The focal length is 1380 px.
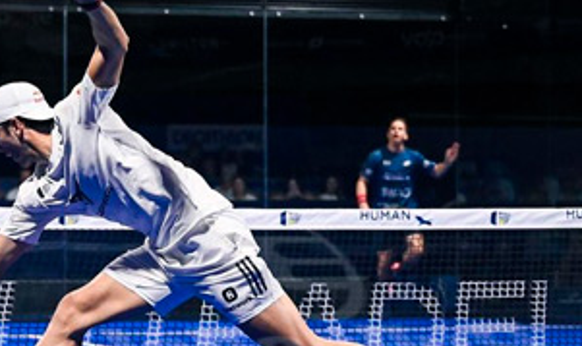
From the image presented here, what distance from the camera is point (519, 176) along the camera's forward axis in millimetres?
15338

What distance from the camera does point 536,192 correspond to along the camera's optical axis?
49.8 ft

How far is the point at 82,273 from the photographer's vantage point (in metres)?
13.4

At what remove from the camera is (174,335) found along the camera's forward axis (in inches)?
476

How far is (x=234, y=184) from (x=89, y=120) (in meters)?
9.24

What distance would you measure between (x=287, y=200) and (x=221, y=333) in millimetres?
3138

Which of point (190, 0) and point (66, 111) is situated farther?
point (190, 0)

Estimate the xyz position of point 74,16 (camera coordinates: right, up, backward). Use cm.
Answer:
(-227, 165, -1442)

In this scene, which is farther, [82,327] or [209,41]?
[209,41]

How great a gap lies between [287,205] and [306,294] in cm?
174

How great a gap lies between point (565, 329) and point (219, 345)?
10.7ft

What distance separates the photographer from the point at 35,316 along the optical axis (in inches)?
524

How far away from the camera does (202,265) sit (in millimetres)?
5679

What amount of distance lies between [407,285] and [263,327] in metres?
7.87

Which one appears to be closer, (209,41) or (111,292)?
(111,292)

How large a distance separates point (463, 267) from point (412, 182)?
1199mm

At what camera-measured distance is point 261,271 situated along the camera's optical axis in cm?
571

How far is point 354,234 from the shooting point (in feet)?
46.4

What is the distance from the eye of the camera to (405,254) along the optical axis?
12869mm

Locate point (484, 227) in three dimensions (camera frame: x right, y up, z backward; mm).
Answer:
(1259, -354, -9169)

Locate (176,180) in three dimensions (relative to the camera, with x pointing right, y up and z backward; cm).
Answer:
(-47, -3, -572)
